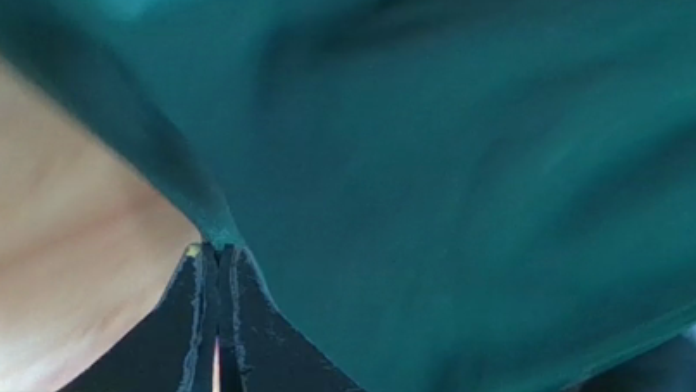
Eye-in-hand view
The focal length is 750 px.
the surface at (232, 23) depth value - 334 millimetres
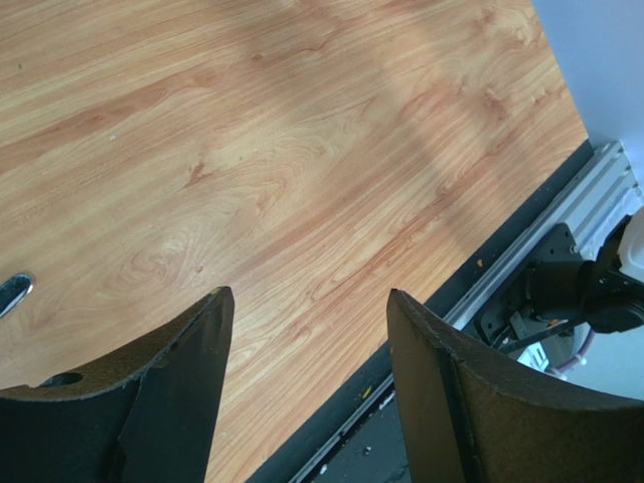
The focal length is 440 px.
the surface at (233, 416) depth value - 310 millimetres
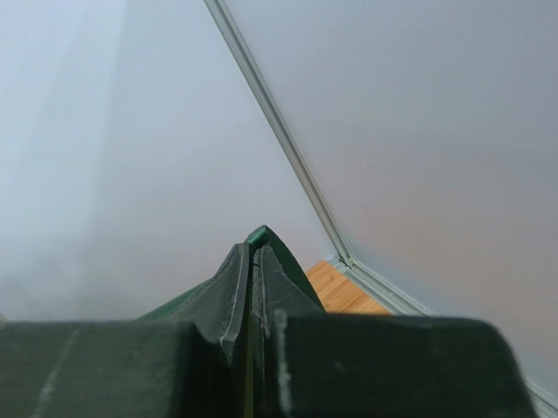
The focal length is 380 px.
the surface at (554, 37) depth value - 282 millimetres
